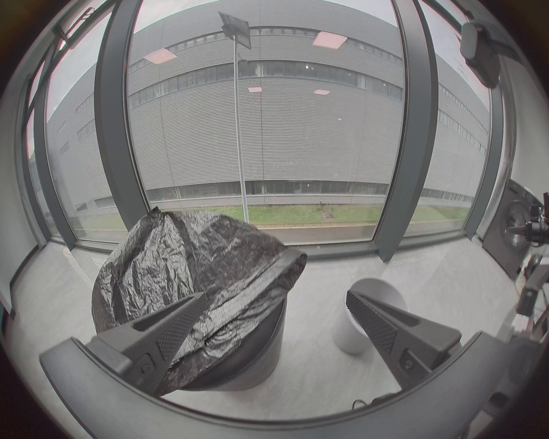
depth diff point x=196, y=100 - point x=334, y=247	-37.1 centimeters
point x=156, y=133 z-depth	51.3 centimeters
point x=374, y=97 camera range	48.7 centimeters
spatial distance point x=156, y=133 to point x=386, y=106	110.2 centimeters
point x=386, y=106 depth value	50.2 centimeters
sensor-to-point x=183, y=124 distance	51.5 centimeters
